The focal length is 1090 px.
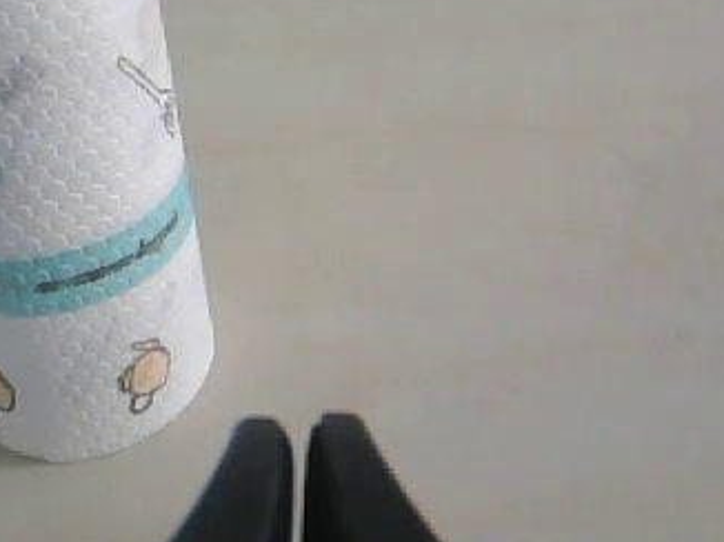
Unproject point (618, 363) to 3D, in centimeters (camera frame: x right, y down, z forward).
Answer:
(8.1, 2.9, 35.7)

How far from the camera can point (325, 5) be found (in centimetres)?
56.0

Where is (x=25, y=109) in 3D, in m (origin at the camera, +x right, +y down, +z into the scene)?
(-0.082, -0.039, 0.261)

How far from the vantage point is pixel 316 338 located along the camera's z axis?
1.227ft

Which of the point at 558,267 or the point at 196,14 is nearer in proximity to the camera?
the point at 558,267

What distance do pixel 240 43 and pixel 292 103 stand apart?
2.55 inches

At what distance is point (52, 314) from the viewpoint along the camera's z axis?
30.1cm

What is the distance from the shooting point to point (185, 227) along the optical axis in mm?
323

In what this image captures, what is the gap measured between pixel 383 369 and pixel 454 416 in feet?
0.100

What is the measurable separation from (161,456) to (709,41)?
31.9 cm

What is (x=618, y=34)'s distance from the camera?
516 mm

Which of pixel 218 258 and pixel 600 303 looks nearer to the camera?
pixel 600 303

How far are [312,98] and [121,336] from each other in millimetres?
206

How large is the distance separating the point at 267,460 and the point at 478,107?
38.7 cm

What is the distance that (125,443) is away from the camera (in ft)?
1.121

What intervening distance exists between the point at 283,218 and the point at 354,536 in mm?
339

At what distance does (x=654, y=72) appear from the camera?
48.8cm

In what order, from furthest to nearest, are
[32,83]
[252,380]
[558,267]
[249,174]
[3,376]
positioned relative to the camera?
[249,174], [558,267], [252,380], [3,376], [32,83]

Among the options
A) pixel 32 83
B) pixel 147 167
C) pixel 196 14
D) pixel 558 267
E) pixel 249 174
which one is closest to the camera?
pixel 32 83

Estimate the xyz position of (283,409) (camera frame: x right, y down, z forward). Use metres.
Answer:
(-0.025, 0.044, 0.351)

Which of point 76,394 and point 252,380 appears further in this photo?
point 252,380

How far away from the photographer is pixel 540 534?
0.310 metres

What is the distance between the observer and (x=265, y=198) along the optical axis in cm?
43.7
